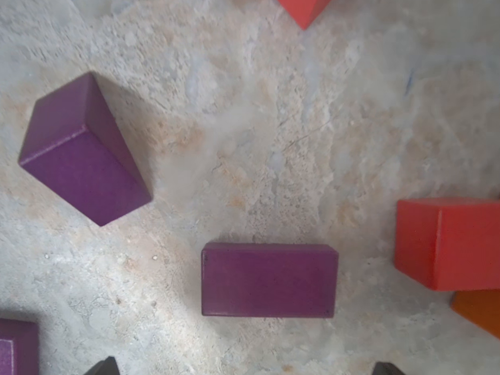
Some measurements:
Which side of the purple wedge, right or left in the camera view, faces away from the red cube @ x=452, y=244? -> Left
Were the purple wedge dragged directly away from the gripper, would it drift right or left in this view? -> Left
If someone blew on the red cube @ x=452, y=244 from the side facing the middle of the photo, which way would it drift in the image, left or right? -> Right
